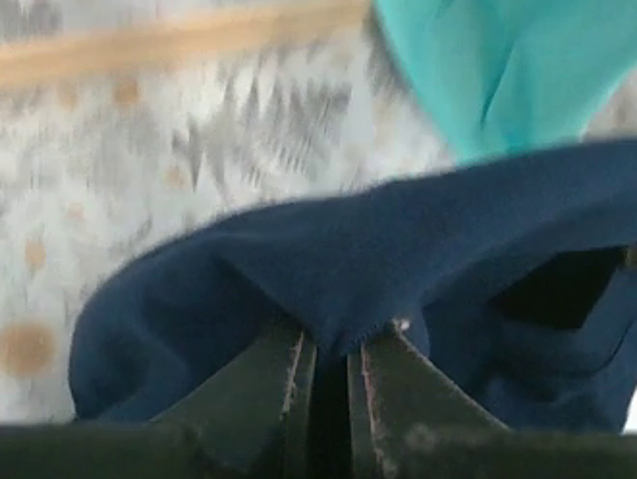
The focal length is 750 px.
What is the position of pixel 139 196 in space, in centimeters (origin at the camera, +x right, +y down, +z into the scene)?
(-13.6, -3.4, 57.6)

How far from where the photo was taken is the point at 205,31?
59.5 centimetres

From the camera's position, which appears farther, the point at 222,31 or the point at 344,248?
the point at 222,31

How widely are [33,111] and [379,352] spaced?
0.544m

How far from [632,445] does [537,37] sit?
1.887 feet

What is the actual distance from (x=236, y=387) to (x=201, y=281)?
0.045 meters

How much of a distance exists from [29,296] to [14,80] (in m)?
0.169

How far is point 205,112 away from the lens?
23.91 inches

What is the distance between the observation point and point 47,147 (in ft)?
1.894

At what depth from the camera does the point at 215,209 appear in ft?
1.909

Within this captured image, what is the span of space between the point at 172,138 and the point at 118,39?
0.280ft

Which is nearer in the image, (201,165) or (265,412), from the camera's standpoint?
(265,412)

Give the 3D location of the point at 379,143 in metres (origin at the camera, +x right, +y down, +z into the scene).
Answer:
(0.051, -0.080, 0.623)

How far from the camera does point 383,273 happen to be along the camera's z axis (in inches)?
4.62

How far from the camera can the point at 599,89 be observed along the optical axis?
0.493 meters

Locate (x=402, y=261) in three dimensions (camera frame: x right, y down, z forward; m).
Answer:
(0.013, 0.003, 0.120)

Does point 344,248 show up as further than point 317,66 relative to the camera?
No

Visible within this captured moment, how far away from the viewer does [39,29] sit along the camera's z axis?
0.608 metres

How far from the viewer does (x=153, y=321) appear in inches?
5.63

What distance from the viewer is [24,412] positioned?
0.516 m

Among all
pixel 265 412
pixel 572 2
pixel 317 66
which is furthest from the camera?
pixel 317 66

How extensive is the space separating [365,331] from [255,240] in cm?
2.5

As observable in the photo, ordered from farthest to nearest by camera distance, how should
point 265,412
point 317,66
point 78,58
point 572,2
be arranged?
point 317,66 → point 78,58 → point 572,2 → point 265,412
